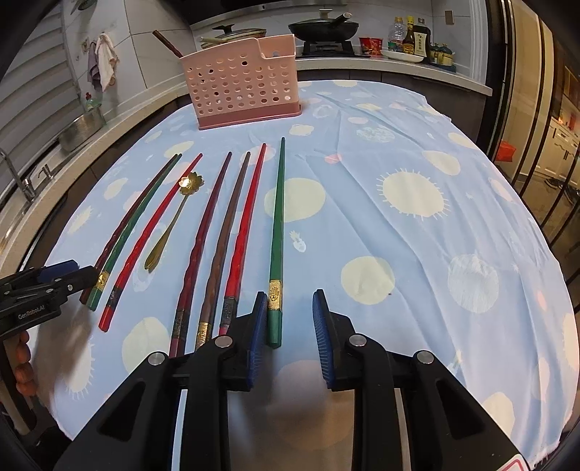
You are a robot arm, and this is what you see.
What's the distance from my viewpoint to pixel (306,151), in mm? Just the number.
234
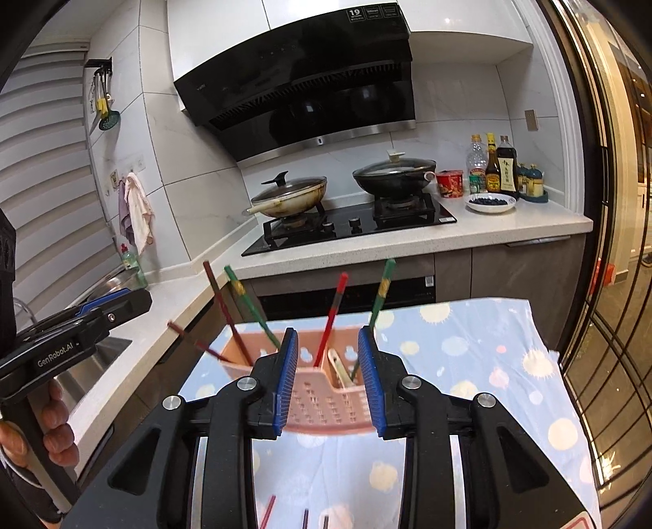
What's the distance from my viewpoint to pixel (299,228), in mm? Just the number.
988
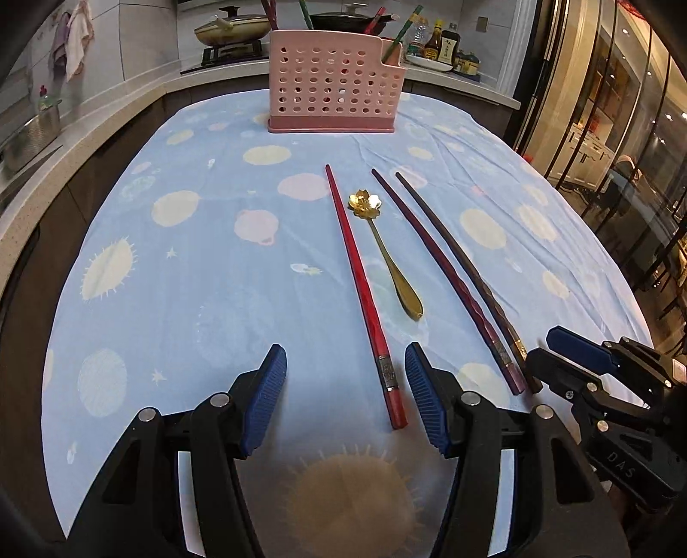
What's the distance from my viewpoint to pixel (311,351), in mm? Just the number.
138
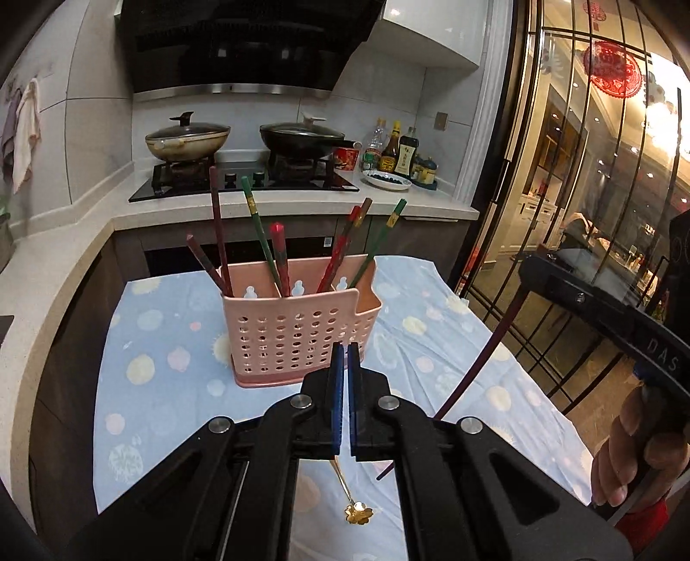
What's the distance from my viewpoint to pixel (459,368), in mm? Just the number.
389
